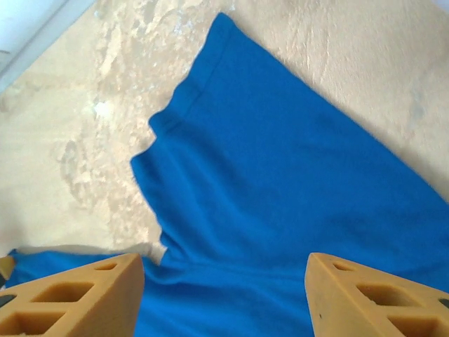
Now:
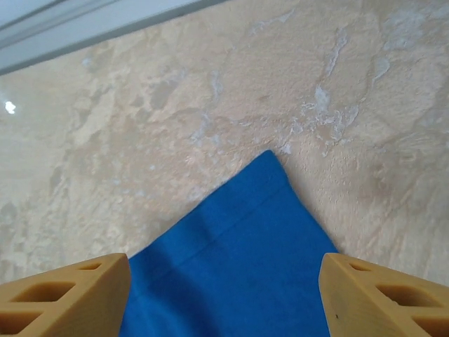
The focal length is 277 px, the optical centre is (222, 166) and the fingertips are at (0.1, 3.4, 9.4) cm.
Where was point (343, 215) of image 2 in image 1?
[274, 34]
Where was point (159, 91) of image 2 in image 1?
[147, 9]
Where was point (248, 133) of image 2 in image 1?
[207, 9]
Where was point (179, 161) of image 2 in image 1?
[170, 51]
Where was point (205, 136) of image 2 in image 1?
[182, 25]
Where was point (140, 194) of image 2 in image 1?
[152, 87]
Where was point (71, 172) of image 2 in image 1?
[105, 96]
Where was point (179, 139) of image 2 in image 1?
[167, 36]
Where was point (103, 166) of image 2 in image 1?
[124, 80]
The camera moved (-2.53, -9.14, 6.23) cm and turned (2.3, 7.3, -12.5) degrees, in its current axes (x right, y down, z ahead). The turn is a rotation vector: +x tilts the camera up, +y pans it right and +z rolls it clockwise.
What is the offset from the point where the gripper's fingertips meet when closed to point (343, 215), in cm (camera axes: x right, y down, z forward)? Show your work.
Match in image 1: (274, 34)
Lens distortion: small
With the camera's turn undone = (274, 34) rotated by (-2.3, -7.3, 12.5) degrees = (263, 60)
Disparity in y = 60 - 215 = -155 px
Pixels from centre = 60 - 166 = -106 px
Depth = (focal length * move down - pixels from centre * move ahead) / disparity = (277 * (-9.14) - (-106) * 6.23) / (-155) = (-2531.78 - (-660.38)) / (-155) = -1871.4 / (-155) = 12.1 cm
Right of the camera = (x - centre x) * depth / focal length = (343 - 222) * 12.1 / 277 = 5.3 cm
Down from the camera = (y - centre y) * depth / focal length = (215 - 166) * 12.1 / 277 = 2.1 cm
Offset = (right, down, depth) - fingertips = (5.3, 2.1, 12.1) - (0.1, 3.4, 9.4) = (5.2, -1.3, 2.7) cm
Between the fingers? no
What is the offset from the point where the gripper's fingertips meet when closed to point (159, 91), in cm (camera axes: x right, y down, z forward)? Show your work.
Match in image 1: (147, 9)
Lens distortion: small
With the camera's turn undone = (147, 9) rotated by (-2.3, -7.3, 12.5) degrees = (146, 2)
Disparity in y = 2 - 91 = -89 px
Pixels from centre = 2 - 166 = -164 px
Depth = (focal length * move down - pixels from centre * move ahead) / disparity = (277 * (-9.14) - (-164) * 6.23) / (-89) = (-2531.78 - (-1021.72)) / (-89) = -1510.06 / (-89) = 17.0 cm
Right of the camera = (x - centre x) * depth / focal length = (159 - 222) * 17.0 / 277 = -3.9 cm
Down from the camera = (y - centre y) * depth / focal length = (91 - 166) * 17.0 / 277 = -4.6 cm
Offset = (right, down, depth) - fingertips = (-3.9, -4.6, 17.0) - (0.1, 3.4, 9.4) = (-4.0, -8.0, 7.6) cm
Between the fingers? no
